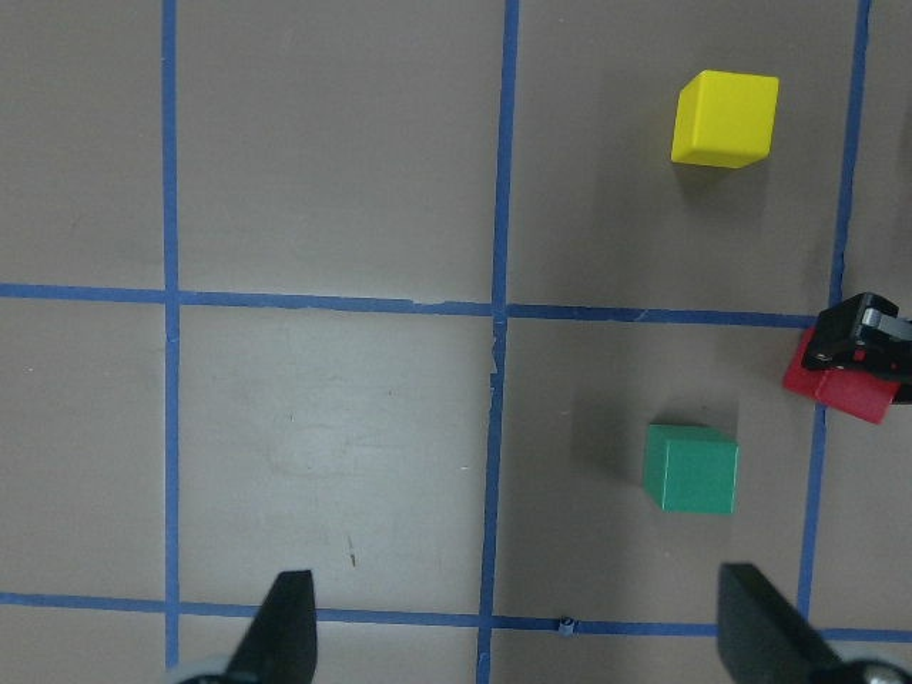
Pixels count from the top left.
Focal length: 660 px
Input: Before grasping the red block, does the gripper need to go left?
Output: No.
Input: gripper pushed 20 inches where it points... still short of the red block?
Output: No.
